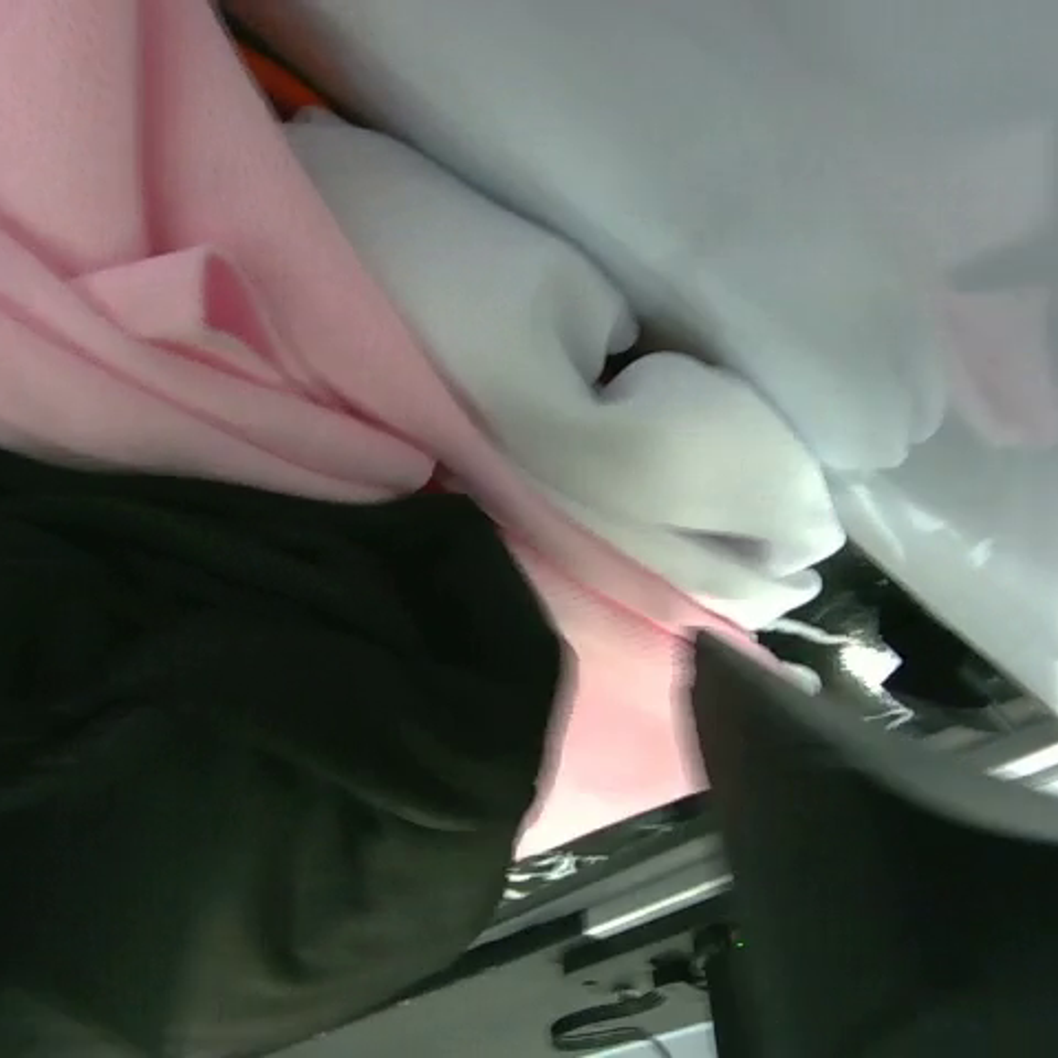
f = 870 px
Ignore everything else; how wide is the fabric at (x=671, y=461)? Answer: 27 mm.
